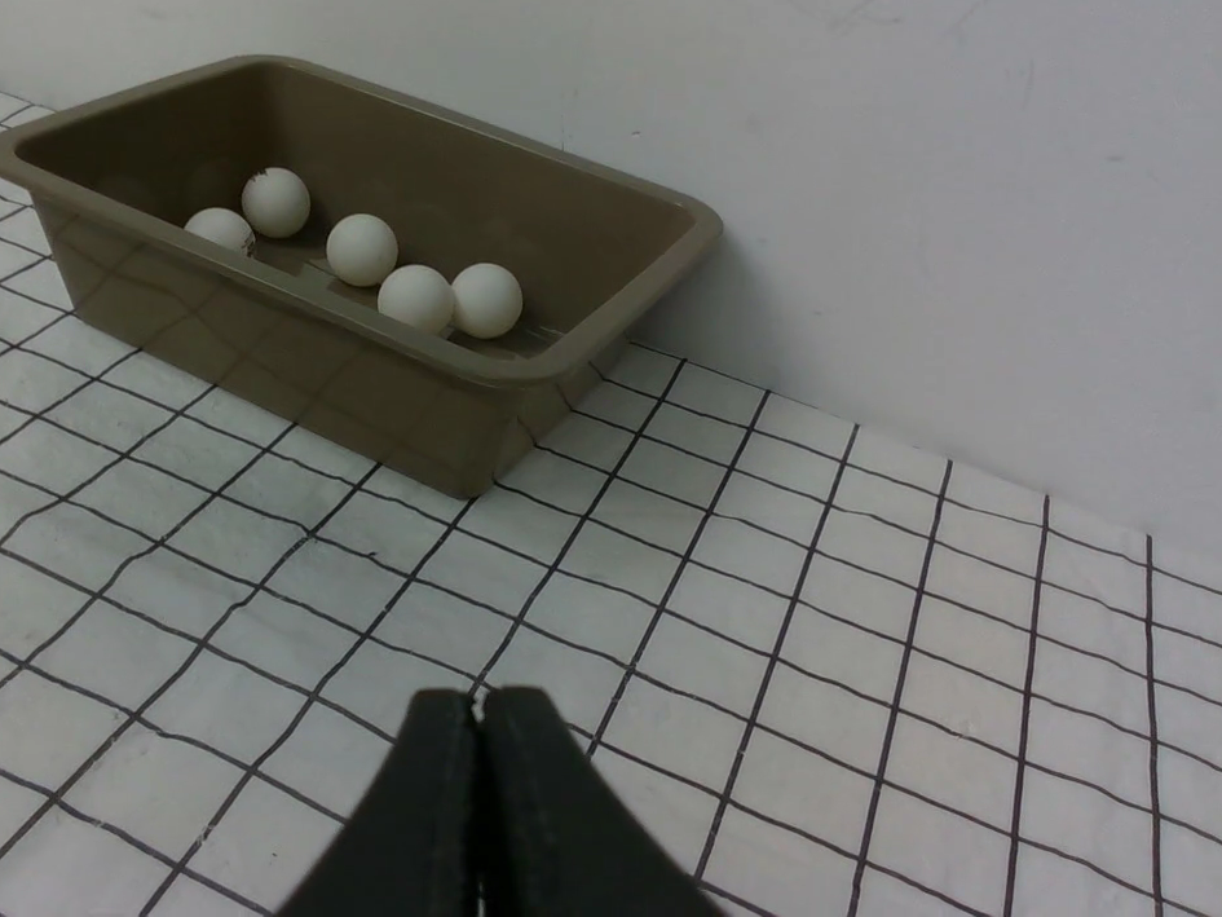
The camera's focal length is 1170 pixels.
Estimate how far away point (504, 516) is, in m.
0.520
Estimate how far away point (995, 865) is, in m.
0.402
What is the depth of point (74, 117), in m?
0.579
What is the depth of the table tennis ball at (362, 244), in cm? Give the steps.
True size ≈ 3.9 cm
Edges: (362, 214), (362, 286)
Size in pixels = 286 − 214 = 72 px
Distance from the camera = focal length × true size / size in pixels = 1170 × 3.9 / 72 = 63.4 cm
